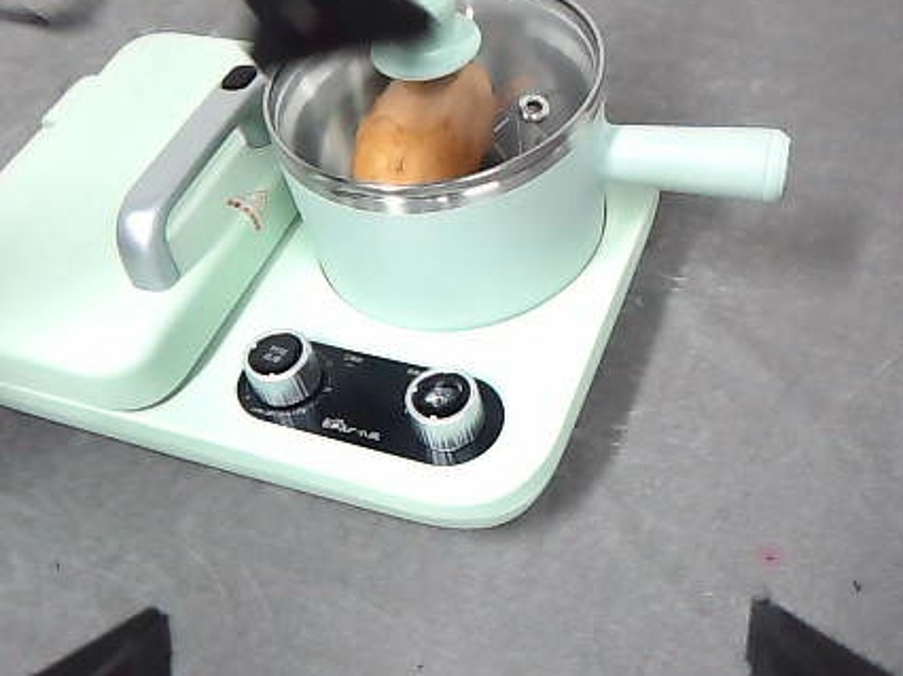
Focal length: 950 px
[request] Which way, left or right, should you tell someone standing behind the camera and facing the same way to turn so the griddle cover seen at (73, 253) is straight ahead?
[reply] left
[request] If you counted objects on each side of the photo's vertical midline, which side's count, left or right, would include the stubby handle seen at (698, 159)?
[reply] right
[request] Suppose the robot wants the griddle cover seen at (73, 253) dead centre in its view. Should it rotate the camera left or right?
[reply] left
